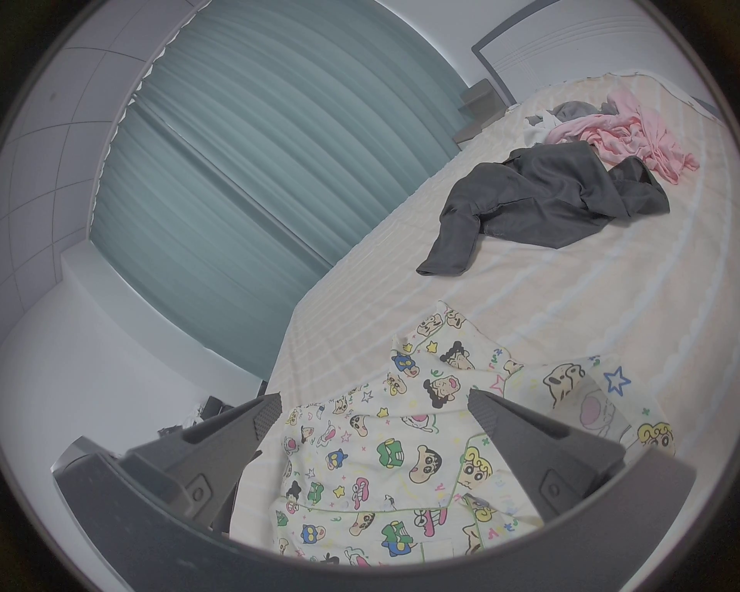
the surface at (271, 307) range from camera: 1.7 metres
the surface at (302, 475) distance from the surface at (310, 199): 1.4 metres
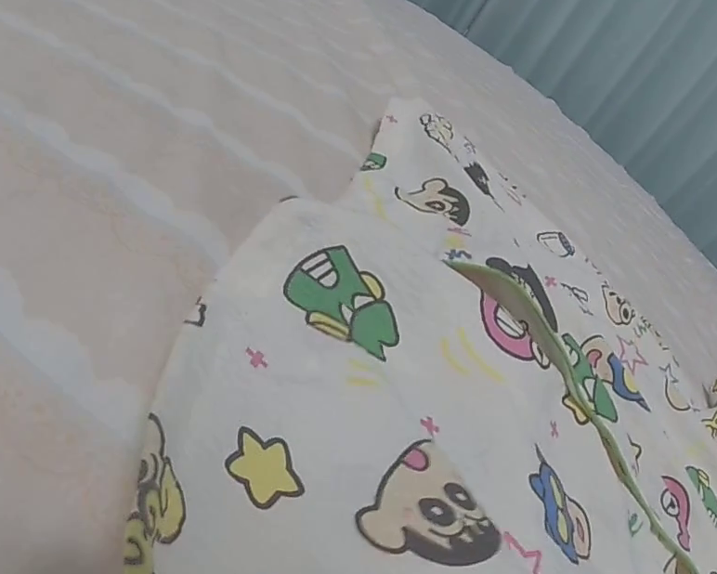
the surface at (610, 381) range from camera: 0.3 metres
the surface at (173, 163) distance from the surface at (247, 17): 0.3 metres
